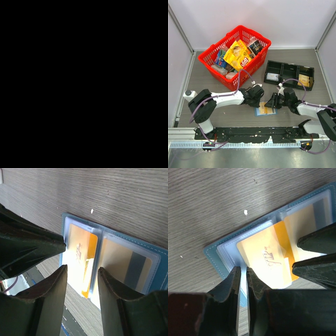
**how much do we shift the wrist sideways to center the fingers on the card holder @ column 213, row 254**
left by 1.2 inches

**Looking down the gripper's axis, how far ahead of the tips is the card holder @ column 213, row 254?**
0.5 inches

